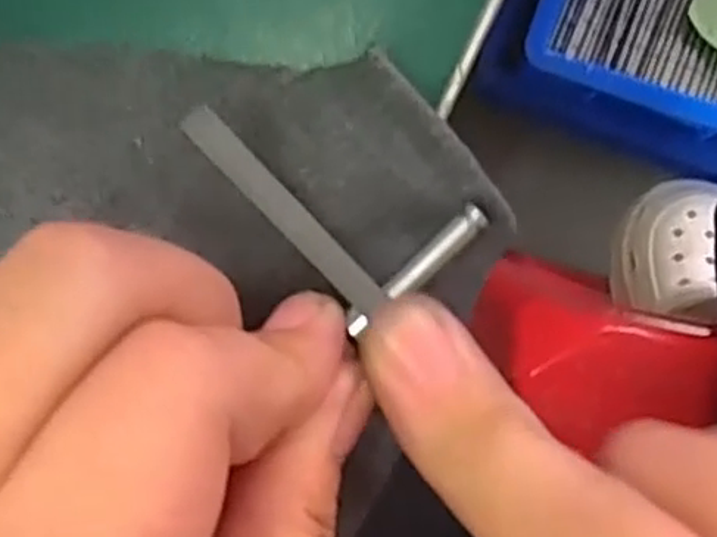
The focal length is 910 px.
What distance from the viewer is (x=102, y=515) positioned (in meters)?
0.089

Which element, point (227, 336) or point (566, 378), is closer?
point (227, 336)

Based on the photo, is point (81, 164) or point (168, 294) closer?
point (168, 294)

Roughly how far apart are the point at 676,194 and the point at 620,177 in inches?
11.73

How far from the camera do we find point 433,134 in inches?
5.42

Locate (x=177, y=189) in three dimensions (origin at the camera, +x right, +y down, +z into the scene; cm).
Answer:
(-2.9, -1.3, 14.5)

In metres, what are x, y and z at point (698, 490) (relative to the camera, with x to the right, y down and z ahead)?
(0.047, 0.031, 0.129)

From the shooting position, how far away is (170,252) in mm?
116

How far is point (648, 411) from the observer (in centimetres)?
43.6

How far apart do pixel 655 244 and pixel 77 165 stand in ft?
1.916

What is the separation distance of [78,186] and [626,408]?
353 millimetres

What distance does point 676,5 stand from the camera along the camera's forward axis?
71.2 centimetres

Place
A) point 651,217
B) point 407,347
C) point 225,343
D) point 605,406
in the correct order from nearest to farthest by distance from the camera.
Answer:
point 225,343 < point 407,347 < point 605,406 < point 651,217

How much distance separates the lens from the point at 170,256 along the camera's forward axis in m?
0.115

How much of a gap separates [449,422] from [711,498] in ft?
0.120

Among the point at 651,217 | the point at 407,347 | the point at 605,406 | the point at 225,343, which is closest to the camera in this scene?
the point at 225,343

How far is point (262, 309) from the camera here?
13.9cm

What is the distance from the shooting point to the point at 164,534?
0.305 feet

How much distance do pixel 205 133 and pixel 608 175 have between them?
0.896 m

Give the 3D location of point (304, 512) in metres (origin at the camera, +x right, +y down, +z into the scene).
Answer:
(-0.008, 0.034, 0.124)

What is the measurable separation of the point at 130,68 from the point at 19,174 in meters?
0.025

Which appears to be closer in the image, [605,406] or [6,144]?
[6,144]

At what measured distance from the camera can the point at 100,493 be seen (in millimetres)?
90
